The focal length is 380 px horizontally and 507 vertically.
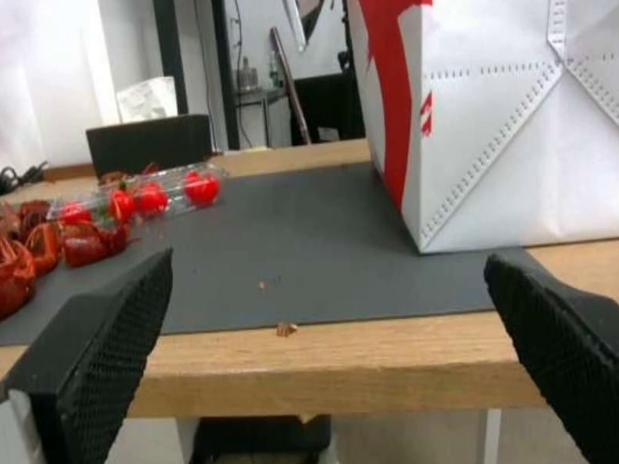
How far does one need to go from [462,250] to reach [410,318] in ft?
0.281

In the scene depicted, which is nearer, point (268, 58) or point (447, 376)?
point (447, 376)

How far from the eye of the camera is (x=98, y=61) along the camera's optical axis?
801 millimetres

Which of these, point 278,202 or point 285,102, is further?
point 285,102

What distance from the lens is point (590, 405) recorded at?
0.081 meters

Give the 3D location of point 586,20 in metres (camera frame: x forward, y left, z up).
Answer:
(0.241, -0.174, 0.100)

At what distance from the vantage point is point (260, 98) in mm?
1936

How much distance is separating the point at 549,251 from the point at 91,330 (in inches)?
11.11

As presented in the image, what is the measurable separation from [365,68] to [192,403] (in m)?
0.282

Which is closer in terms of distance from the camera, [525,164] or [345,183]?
[525,164]

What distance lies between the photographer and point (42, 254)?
1.179 ft

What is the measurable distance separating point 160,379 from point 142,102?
682mm

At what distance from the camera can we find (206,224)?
0.418 m

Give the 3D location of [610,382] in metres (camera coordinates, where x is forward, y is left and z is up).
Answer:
(0.075, -0.060, -0.023)

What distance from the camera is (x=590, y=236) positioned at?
0.874ft

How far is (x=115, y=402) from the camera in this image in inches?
3.32

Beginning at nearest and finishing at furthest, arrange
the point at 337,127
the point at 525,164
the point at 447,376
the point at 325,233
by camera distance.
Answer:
the point at 447,376 < the point at 525,164 < the point at 325,233 < the point at 337,127

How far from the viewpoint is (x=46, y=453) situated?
6.8 centimetres

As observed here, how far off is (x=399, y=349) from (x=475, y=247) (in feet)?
0.381

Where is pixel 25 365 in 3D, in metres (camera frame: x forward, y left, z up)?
(0.072, 0.056, -0.020)

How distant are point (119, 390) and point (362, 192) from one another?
38.4cm

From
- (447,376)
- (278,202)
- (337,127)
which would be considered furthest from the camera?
(337,127)

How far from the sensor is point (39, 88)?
81.9 cm
